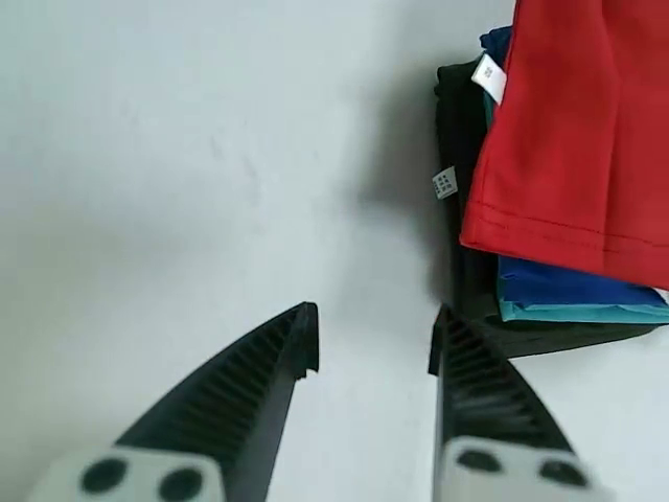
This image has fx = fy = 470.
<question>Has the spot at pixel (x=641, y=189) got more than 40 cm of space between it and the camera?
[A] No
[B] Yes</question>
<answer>[A]</answer>
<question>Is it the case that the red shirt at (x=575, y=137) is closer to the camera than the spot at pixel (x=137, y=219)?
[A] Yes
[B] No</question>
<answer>[A]</answer>
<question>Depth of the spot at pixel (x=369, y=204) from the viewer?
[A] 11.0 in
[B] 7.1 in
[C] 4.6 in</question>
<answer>[A]</answer>
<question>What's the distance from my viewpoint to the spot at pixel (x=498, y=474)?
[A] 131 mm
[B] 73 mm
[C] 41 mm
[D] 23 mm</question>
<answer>[B]</answer>
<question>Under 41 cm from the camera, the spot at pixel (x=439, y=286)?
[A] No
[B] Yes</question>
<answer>[B]</answer>
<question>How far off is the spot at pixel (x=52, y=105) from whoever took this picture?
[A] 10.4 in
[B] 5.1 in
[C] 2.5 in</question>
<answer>[A]</answer>
